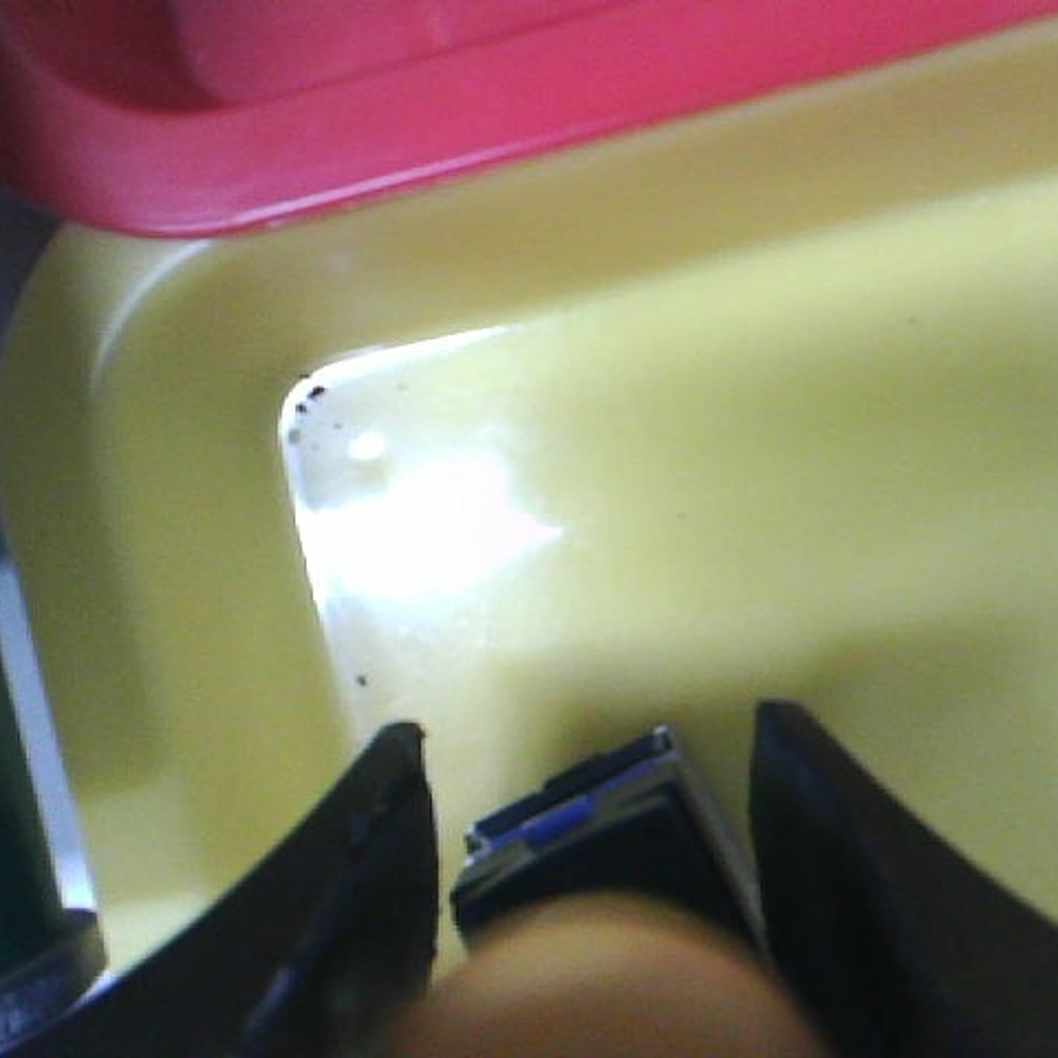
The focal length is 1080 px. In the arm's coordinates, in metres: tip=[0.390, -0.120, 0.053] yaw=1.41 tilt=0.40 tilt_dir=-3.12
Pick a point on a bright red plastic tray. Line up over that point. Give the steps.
Bright red plastic tray: at (135, 115)
Going straight down, the gripper lands at: (616, 773)
Offset right in the image ~ -0.054 m
Offset up in the image ~ 0.079 m
Image right, in the arm's axes = (cos(yaw), sin(yaw)) = (cos(1.41), sin(1.41)) = (0.160, 0.987)
Image up, in the arm's axes = (-sin(yaw), cos(yaw)) = (-0.987, 0.160)
Move = offset right * image right + offset up * image up = -0.054 * (0.160, 0.987) + 0.079 * (-0.987, 0.160) = (-0.087, -0.041) m
Goal = tip + move = (0.390, -0.120) + (-0.087, -0.041) = (0.303, -0.161) m
Distance to move = sqrt((-0.087)**2 + (-0.041)**2) = 0.096 m
Lined up before moving (within 0.02 m)? 0.096 >= 0.02, so no
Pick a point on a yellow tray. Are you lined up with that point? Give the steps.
Yellow tray: at (865, 397)
Going straight down, the gripper lands at: (616, 773)
Offset right in the image ~ 0.035 m
Offset up in the image ~ 0.047 m
Image right, in the arm's axes = (cos(yaw), sin(yaw)) = (cos(1.41), sin(1.41)) = (0.160, 0.987)
Image up, in the arm's axes = (-sin(yaw), cos(yaw)) = (-0.987, 0.160)
Move = offset right * image right + offset up * image up = 0.035 * (0.160, 0.987) + 0.047 * (-0.987, 0.160) = (-0.041, 0.042) m
Goal = tip + move = (0.390, -0.120) + (-0.041, 0.042) = (0.349, -0.078) m
Distance to move = sqrt((-0.041)**2 + 0.042**2) = 0.059 m
Lined up (within 0.02 m)? 0.059 >= 0.02, so no
